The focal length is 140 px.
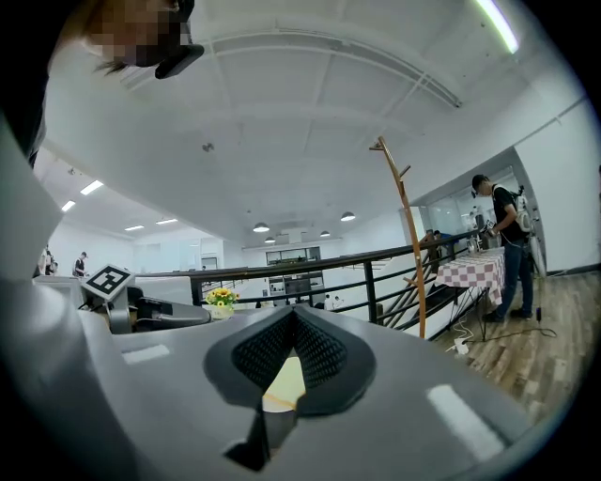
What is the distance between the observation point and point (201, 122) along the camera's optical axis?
1854 mm

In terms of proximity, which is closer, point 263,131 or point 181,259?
point 263,131

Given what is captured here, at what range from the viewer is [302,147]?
296.0 cm

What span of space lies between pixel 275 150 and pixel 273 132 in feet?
1.525

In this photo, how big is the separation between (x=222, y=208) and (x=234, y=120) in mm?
2847

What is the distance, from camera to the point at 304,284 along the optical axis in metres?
7.859

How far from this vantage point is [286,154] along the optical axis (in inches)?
121.50

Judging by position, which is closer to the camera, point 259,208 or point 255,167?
point 255,167

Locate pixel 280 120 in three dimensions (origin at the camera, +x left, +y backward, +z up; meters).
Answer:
(0.308, -2.237, 2.195)

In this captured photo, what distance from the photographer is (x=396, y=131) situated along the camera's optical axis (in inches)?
96.06

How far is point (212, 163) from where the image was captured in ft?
9.327

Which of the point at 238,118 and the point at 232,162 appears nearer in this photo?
the point at 238,118

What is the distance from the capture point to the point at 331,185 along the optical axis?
14.504 feet

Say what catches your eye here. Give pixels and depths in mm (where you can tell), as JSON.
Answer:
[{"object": "wooden coat stand", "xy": [410, 233], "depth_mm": 619}, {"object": "person", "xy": [503, 235]}, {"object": "black railing", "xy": [371, 290], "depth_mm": 1039}]

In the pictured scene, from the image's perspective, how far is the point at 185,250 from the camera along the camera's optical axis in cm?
425.3

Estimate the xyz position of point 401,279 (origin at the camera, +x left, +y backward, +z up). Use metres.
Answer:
(-2.140, -2.446, -0.876)

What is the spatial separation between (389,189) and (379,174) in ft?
1.836

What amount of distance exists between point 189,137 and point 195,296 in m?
2.963
